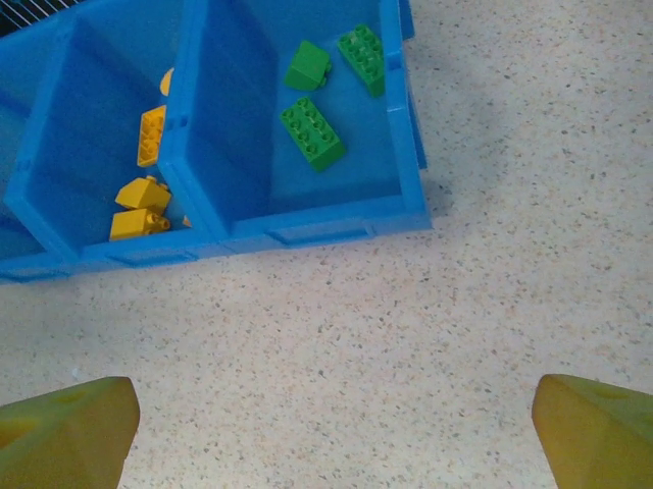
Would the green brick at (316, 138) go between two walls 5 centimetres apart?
Yes

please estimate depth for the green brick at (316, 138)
13.1 inches

